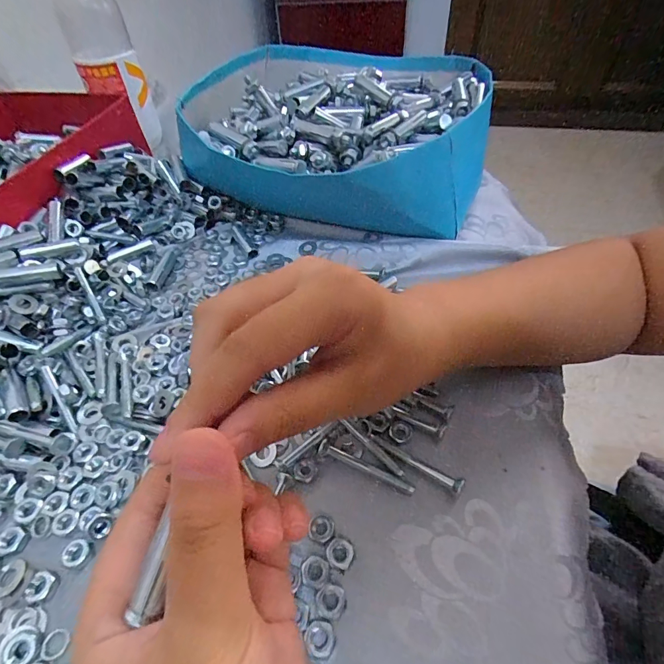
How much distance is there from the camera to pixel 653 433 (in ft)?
3.367

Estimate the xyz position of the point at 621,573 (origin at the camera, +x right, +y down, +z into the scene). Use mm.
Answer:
(213, 178, 290)

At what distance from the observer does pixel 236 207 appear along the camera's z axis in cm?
38.6

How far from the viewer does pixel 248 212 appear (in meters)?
0.387

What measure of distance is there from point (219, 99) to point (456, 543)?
1.501 feet

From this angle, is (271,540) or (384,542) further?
(384,542)

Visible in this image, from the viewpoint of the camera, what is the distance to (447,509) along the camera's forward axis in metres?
0.210

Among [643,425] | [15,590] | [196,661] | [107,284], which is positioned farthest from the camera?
[643,425]

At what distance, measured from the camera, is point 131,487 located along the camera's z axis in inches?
8.64

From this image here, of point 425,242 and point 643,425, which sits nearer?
point 425,242

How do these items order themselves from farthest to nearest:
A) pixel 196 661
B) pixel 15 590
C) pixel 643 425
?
pixel 643 425 → pixel 15 590 → pixel 196 661

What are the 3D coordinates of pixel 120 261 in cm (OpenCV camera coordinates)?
(-18.1, -6.0, 33.8)

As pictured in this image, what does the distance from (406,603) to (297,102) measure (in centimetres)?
36.4

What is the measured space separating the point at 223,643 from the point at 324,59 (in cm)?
54.6

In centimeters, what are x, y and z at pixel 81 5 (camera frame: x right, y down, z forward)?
(-25.4, -33.0, 40.0)

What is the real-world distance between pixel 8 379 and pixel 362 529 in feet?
0.783

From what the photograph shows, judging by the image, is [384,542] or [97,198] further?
[97,198]

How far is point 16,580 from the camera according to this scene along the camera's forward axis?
19.4 centimetres

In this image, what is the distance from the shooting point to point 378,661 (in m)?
0.170

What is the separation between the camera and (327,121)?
32.5 centimetres

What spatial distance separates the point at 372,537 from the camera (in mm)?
202

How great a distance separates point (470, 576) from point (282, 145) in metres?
0.316

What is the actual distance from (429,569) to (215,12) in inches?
48.53
